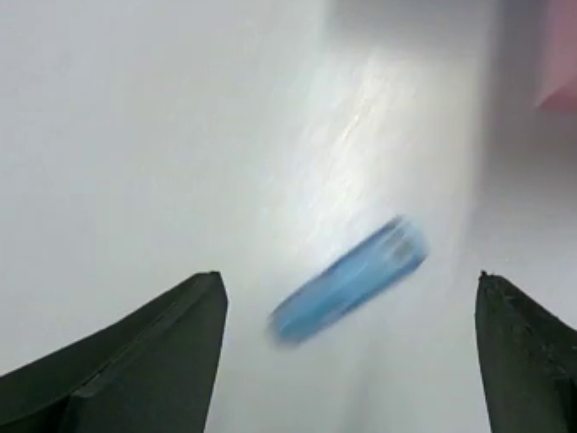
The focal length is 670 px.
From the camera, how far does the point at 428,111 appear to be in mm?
348

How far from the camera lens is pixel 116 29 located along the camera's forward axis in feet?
1.172

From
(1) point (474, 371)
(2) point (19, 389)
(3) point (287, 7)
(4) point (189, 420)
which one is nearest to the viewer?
(2) point (19, 389)

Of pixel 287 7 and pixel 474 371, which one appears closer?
pixel 474 371

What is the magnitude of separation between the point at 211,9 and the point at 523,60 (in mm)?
170

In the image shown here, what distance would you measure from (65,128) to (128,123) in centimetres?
3.1

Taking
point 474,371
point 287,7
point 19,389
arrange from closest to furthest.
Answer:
point 19,389
point 474,371
point 287,7

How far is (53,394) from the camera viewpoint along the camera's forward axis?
0.283 ft

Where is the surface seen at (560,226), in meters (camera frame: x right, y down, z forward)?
(0.145, 0.005, 0.339)

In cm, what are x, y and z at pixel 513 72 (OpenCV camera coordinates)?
(12.2, -7.9, 34.9)

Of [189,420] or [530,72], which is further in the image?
[530,72]

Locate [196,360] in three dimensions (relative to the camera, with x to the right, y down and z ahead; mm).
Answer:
(-18, 28, 133)

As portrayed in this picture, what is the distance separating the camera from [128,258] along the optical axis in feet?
1.127

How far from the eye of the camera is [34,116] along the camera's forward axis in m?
0.353

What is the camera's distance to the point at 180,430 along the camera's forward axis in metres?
0.123

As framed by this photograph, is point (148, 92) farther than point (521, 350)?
Yes

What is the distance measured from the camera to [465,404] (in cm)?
33.0

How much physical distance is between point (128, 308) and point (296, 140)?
119 mm

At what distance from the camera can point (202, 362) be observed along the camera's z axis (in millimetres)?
140

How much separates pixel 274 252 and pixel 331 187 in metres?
0.044

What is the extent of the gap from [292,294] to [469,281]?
9.1cm

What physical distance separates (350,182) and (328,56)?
6.9cm

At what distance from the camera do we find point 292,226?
1.124 ft
